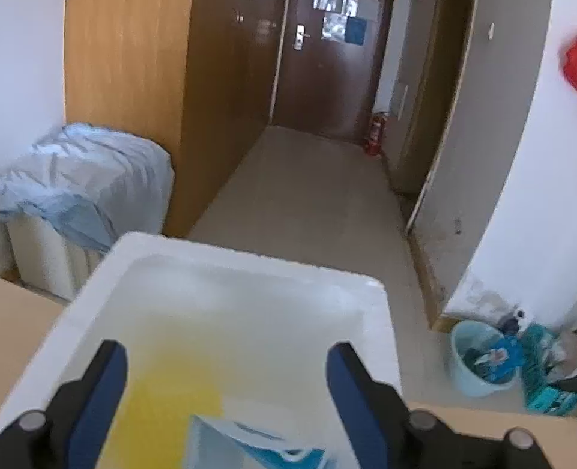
Query: What distance separates the white box at <370, 291> from the camera? In feet, please.
Result: 0.7
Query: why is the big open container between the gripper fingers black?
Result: it's actually white, not black.
Query: how far away is the white box at <370, 291> from the spot at <290, 56>
In feet, please.
Result: 11.9
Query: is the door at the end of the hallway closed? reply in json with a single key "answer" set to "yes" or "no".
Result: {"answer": "yes"}
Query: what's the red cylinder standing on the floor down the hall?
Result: it's a fire extinguisher.
